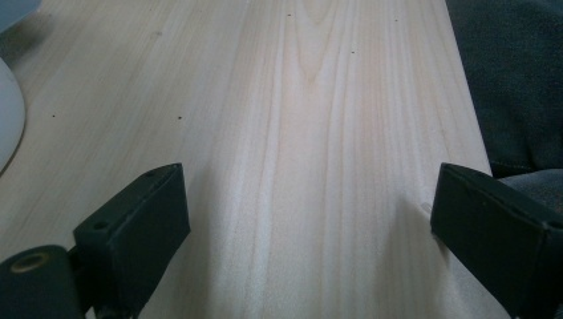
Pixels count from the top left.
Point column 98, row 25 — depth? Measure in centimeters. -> The range from the camera to point column 98, row 25 is 14.8 cm.
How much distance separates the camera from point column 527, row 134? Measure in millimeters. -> From where the picture was taken, point column 527, row 134 is about 242 mm away.
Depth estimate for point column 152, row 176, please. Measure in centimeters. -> Point column 152, row 176 is at a depth of 7.5 cm.
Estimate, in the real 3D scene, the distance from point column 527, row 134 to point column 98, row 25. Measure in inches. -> A straight line from point column 527, row 134 to point column 98, row 25 would be 12.6 in long.
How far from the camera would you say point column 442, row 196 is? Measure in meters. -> Measured from the camera, point column 442, row 196 is 0.083 m away.
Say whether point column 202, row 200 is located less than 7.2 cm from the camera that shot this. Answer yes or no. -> no
